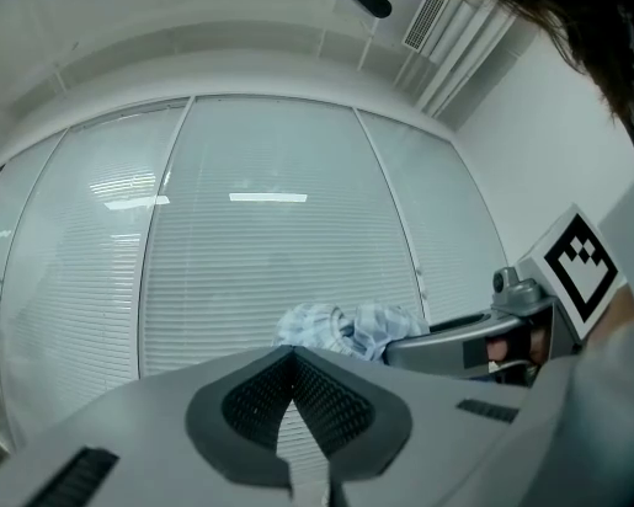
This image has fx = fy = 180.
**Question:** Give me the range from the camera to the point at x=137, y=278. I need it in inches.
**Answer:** 17.7 inches.

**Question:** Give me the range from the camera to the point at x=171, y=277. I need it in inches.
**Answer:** 19.6 inches.

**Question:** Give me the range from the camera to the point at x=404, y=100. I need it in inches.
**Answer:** 63.7 inches.

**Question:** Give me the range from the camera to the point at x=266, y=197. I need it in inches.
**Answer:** 27.7 inches.

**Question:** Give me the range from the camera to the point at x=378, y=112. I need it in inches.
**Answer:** 49.1 inches.

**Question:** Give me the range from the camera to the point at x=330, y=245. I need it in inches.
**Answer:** 27.9 inches.

